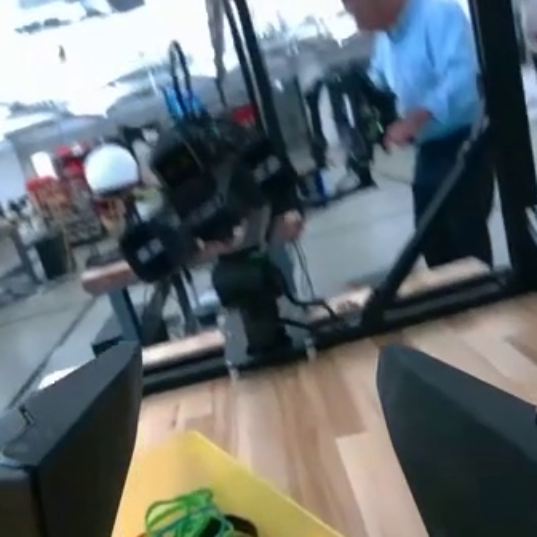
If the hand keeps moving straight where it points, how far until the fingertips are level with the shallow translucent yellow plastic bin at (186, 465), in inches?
approximately 11.2 inches
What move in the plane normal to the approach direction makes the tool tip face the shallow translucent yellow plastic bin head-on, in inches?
left: 1.8 inches and down: 10.3 inches
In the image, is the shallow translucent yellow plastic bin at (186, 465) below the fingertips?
yes
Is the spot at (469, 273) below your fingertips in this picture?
no
